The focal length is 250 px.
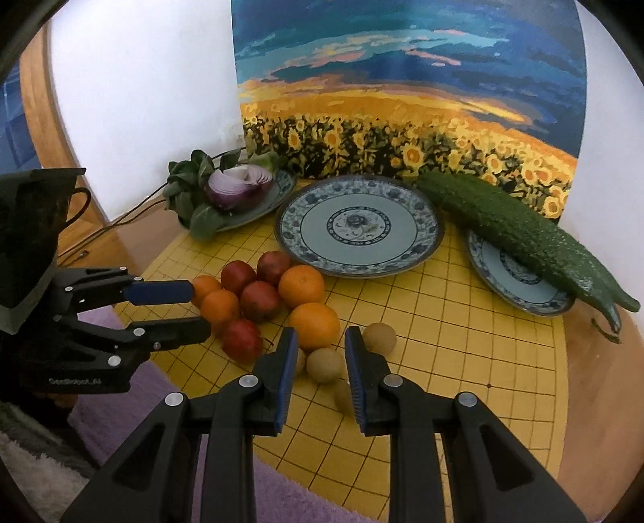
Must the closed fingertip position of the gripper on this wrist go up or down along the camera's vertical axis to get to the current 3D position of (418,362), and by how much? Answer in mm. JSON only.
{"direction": "down", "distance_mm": 29}

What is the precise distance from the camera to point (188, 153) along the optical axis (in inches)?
15.65

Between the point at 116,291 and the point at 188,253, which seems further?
the point at 188,253

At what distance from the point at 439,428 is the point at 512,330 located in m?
0.153

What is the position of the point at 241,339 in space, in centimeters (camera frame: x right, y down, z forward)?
(-5.5, 4.7, 15.5)

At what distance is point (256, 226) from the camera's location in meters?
0.287

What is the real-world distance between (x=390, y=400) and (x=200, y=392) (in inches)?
5.90

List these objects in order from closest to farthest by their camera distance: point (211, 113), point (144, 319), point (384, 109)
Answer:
point (144, 319) < point (384, 109) < point (211, 113)

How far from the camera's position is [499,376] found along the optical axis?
0.136m

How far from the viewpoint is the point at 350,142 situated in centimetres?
29.7

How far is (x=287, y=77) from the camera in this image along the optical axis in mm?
266

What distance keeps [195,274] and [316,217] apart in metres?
0.149

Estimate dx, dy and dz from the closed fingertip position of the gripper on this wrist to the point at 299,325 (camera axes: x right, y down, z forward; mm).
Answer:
(-16, 0, 31)

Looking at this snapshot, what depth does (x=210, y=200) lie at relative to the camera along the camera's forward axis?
257 mm

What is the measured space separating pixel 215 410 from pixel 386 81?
0.329m

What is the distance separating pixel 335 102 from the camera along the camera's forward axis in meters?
0.268

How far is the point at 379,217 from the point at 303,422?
214 mm

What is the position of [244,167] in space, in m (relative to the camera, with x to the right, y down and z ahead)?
(-0.102, -0.133, 0.292)

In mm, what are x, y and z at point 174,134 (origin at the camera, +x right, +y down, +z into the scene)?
(-285, -260, 359)

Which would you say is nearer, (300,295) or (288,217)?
(300,295)

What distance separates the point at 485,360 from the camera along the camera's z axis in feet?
0.481

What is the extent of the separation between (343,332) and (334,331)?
23mm

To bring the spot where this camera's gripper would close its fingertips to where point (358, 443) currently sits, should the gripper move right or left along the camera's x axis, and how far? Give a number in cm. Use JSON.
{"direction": "right", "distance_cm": 2.1}

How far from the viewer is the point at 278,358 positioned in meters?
0.096

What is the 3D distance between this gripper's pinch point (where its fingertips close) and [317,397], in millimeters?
52

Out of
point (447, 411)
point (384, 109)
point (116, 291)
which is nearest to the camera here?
point (447, 411)

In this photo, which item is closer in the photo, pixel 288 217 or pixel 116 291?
pixel 116 291
